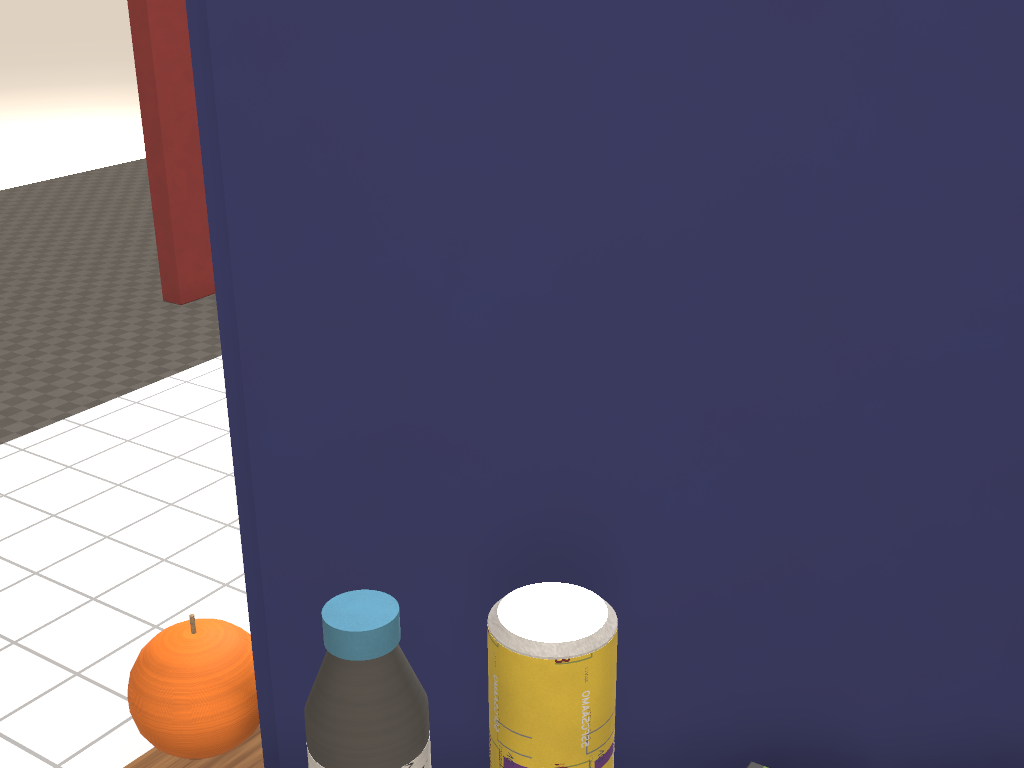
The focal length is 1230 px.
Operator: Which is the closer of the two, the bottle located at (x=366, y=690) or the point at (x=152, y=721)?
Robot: The bottle located at (x=366, y=690).
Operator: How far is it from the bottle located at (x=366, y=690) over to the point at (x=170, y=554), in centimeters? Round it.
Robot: About 38 centimeters.
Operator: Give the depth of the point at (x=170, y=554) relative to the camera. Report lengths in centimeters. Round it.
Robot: About 81 centimeters.
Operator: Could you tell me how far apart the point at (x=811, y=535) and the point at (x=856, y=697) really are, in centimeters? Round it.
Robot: About 9 centimeters.
